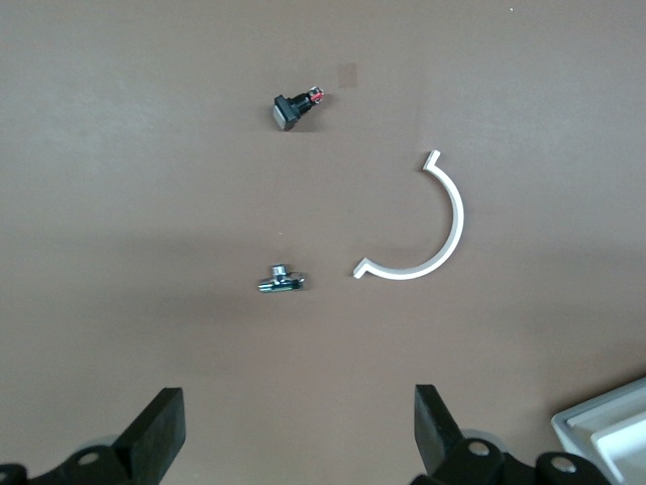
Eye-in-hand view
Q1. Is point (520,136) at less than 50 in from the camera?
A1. yes

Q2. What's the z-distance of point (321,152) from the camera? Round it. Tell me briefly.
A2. Maybe 21 in.

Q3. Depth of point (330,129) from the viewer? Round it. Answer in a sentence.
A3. It's roughly 20 in from the lens.

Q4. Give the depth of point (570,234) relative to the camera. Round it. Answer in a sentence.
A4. Point (570,234) sits about 21 in away.

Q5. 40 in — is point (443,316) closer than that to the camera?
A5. yes

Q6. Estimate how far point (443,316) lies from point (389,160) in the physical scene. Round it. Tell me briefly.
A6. 9 in

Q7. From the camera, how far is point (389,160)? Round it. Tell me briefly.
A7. 21 in, roughly.

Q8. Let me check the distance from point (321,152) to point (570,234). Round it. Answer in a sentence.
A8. I'd say 14 in.

